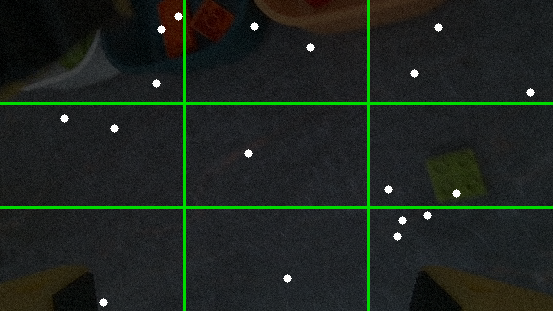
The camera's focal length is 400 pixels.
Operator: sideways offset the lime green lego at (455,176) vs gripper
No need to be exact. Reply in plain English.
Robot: Close to 14 centimetres to the right.
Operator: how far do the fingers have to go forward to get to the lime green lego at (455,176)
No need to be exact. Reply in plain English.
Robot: It's 17 centimetres.
